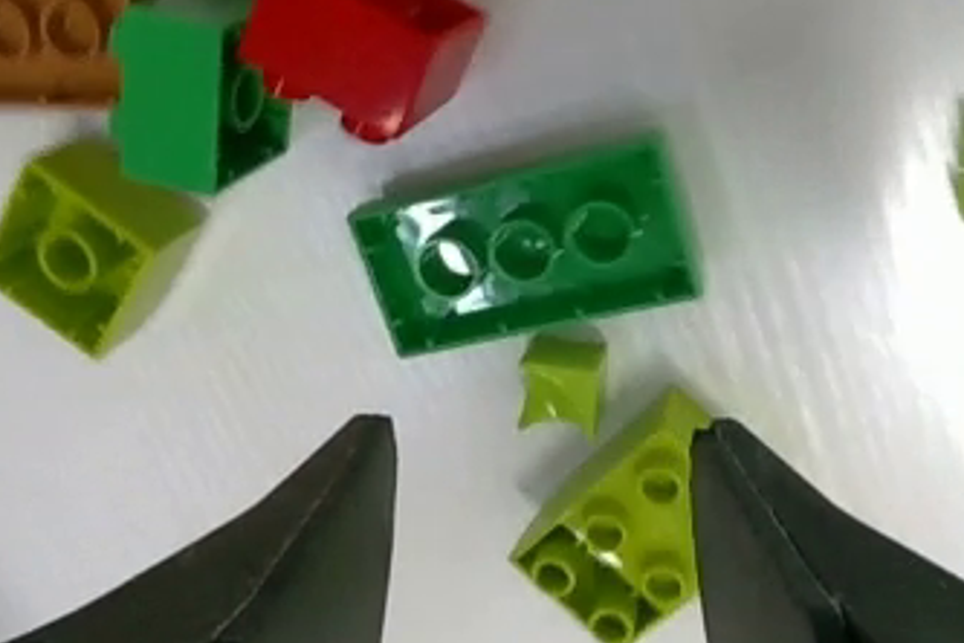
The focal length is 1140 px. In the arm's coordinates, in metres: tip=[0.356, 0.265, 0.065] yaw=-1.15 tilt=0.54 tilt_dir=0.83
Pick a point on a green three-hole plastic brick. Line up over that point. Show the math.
Green three-hole plastic brick: pixel (577, 238)
Going straight down, the gripper lands at: (634, 252)
Error right in the picture ≈ -0.011 m
Error up in the picture ≈ 0.003 m
Picture right, in the arm's axes = (cos(yaw), sin(yaw)) = (cos(-1.15), sin(-1.15)) = (0.408, -0.913)
Picture up, in the arm's axes = (-sin(yaw), cos(yaw)) = (0.913, 0.408)
Move = error right × picture right + error up × picture up = -0.011 × (0.408, -0.913) + 0.003 × (0.913, 0.408) = (-0.002, 0.011) m
Goal = tip + move = (0.356, 0.265) + (-0.002, 0.011) = (0.354, 0.276) m
Length of the move = √((-0.002)² + 0.011²) = 0.011 m
Lined up before the move (within 0.02 m)? 0.011 < 0.02, so yes
